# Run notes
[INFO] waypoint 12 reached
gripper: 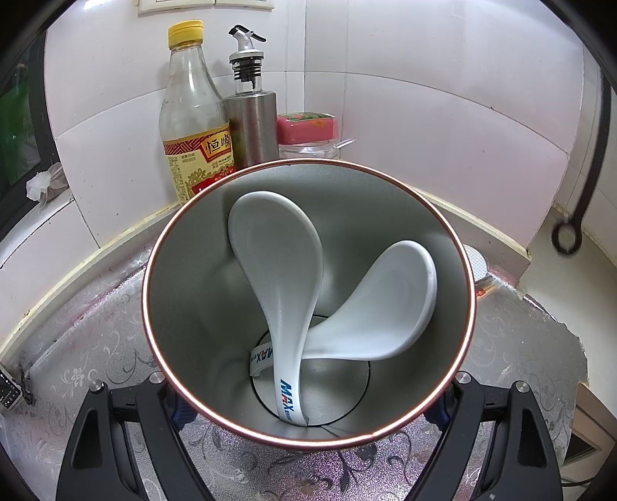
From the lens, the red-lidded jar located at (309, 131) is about 9.9 inches away.
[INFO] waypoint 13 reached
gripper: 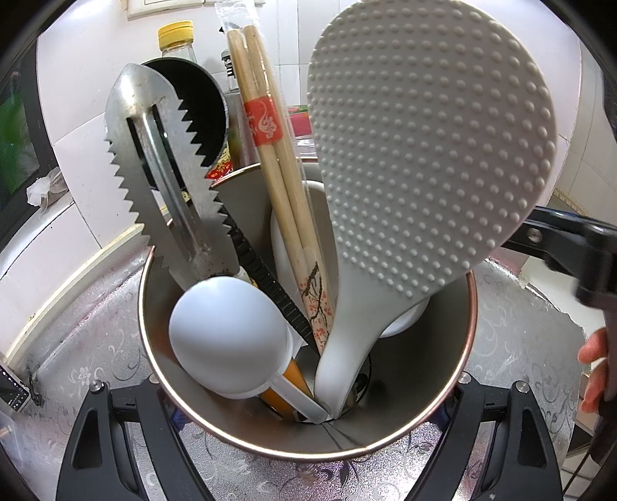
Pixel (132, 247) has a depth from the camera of 8.9 inches.
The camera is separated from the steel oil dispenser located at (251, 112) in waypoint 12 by 7.4 inches.
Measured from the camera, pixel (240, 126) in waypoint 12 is 7.7 inches away.
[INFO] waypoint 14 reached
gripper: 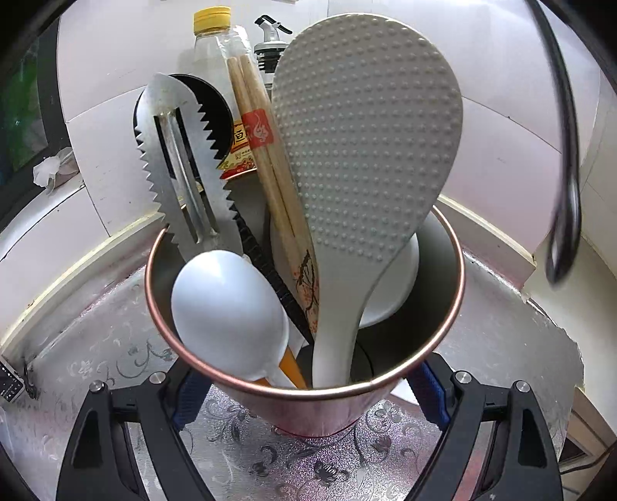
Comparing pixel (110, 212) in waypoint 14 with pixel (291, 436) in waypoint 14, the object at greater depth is pixel (110, 212) in waypoint 14.
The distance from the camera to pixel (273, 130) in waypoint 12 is 8.7 inches.
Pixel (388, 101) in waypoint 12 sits 9.1 inches from the camera.
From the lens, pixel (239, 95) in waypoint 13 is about 7.2 inches away.
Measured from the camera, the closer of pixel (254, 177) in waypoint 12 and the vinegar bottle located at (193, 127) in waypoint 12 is pixel (254, 177) in waypoint 12.
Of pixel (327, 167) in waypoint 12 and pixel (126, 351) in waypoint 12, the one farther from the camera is pixel (126, 351) in waypoint 12.
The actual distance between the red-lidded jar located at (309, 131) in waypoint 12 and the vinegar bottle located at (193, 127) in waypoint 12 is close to 5.7 inches.
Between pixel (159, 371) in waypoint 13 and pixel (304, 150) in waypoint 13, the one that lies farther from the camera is pixel (304, 150) in waypoint 13.
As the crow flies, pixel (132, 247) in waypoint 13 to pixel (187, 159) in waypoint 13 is 10.0 inches.
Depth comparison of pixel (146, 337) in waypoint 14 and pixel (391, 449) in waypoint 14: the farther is pixel (146, 337) in waypoint 14.
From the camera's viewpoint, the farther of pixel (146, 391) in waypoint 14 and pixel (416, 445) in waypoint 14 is pixel (416, 445) in waypoint 14.
